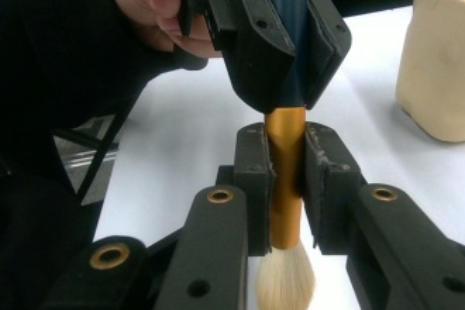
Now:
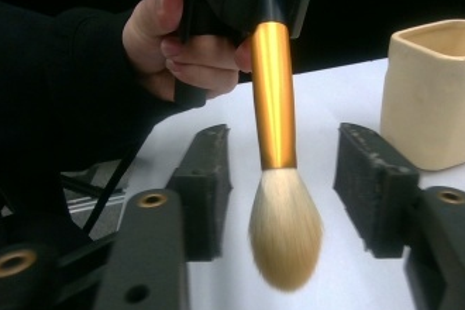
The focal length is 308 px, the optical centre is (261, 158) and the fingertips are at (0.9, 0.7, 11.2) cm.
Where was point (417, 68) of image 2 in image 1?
[448, 20]
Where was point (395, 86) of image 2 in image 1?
[418, 43]
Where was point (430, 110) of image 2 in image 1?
[458, 73]
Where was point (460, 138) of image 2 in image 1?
out of view
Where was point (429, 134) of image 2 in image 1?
[454, 101]
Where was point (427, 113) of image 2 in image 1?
[455, 76]
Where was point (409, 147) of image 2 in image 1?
[428, 115]
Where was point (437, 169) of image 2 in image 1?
[458, 141]
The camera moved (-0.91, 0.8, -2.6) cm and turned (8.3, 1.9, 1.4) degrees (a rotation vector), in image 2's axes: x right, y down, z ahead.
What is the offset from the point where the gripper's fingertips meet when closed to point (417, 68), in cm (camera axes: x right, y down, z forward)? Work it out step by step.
Same point in image 1: (448, 20)
Lens distortion: small
Corrected for the turn = (448, 20) rotated by (-8.3, -1.9, -1.4) degrees = (422, 69)
Disparity in x = 422 - 417 = 5 px, too small to triangulate
Depth by eye ≈ 24.1 cm
Right of the camera ≈ 12.3 cm
Down from the camera ≈ -7.2 cm
Offset = (right, down, depth) - fingertips = (12.3, -7.2, 24.1) - (0.9, 0.7, 11.2) = (11.4, -7.9, 12.9) cm
Between the fingers? no
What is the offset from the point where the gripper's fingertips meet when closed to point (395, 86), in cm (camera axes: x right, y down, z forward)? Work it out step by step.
Same point in image 1: (418, 43)
Lens distortion: small
Corrected for the turn = (418, 43) rotated by (-8.3, -1.9, -1.4) degrees = (397, 90)
Disparity in y = 90 - 86 = 4 px, too small to triangulate
Depth by eye ≈ 27.3 cm
Right of the camera = (x - centre x) * depth / focal length = (395 - 261) * 27.3 / 308 = 11.9 cm
Down from the camera = (y - centre y) * depth / focal length = (86 - 158) * 27.3 / 308 = -6.4 cm
Offset = (right, down, depth) - fingertips = (11.9, -6.4, 27.3) - (0.9, 0.7, 11.2) = (11.0, -7.1, 16.1) cm
Between the fingers? no
